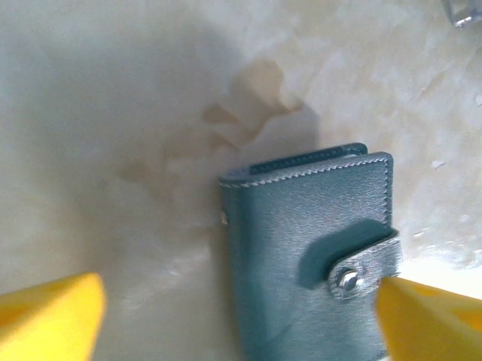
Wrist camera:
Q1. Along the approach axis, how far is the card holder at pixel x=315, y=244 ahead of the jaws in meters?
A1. About 0.03 m along the axis.

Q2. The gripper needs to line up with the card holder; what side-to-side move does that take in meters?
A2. I'd say 0.03 m to the right.

